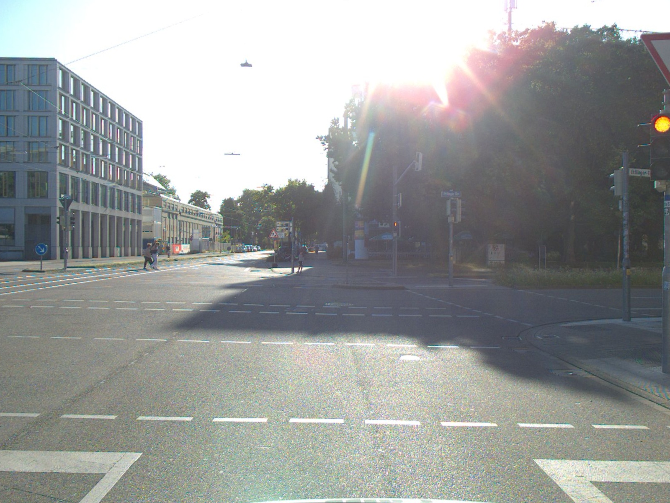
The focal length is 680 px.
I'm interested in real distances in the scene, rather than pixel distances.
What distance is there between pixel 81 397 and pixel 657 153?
732 centimetres

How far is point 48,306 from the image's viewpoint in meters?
16.6

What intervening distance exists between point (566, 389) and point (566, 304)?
11528 millimetres

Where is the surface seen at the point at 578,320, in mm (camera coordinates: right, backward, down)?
(5468, -15094, 1475)

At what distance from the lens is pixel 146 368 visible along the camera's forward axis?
28.5 feet

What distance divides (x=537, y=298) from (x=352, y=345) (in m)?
11.2

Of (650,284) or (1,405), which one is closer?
(1,405)

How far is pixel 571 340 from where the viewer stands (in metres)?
11.7

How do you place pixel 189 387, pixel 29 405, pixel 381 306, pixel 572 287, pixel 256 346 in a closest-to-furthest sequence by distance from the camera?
1. pixel 29 405
2. pixel 189 387
3. pixel 256 346
4. pixel 381 306
5. pixel 572 287

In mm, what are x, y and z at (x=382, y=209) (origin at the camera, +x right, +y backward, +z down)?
(3174, -45554, -2719)

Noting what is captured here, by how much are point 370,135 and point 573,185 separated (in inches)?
668

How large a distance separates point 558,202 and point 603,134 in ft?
29.3

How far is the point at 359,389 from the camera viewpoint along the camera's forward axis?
7.67m

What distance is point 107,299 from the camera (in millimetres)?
18745

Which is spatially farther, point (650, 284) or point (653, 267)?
point (653, 267)

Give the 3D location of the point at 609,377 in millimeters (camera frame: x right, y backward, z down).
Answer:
(3548, -8717, 1547)

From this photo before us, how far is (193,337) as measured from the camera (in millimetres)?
11842

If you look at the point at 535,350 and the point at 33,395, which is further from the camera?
the point at 535,350

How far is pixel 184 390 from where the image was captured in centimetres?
746

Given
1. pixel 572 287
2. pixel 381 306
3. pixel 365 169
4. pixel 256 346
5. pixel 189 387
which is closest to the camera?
pixel 189 387

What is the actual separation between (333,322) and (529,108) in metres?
32.2

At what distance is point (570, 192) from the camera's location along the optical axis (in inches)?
1681

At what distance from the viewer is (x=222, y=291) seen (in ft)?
74.1
